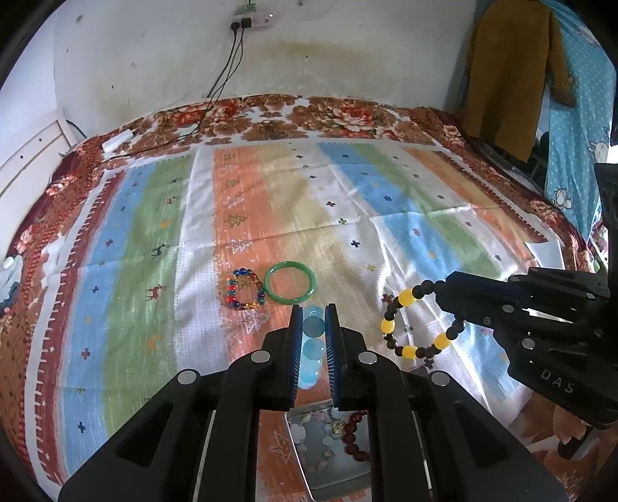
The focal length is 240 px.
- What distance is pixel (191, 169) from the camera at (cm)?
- 52.6 centimeters.
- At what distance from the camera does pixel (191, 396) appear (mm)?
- 54 millimeters.
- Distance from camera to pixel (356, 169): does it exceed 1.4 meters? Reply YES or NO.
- NO.
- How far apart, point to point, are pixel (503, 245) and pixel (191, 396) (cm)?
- 64.8 centimeters.
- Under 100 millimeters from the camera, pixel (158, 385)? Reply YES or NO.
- NO.
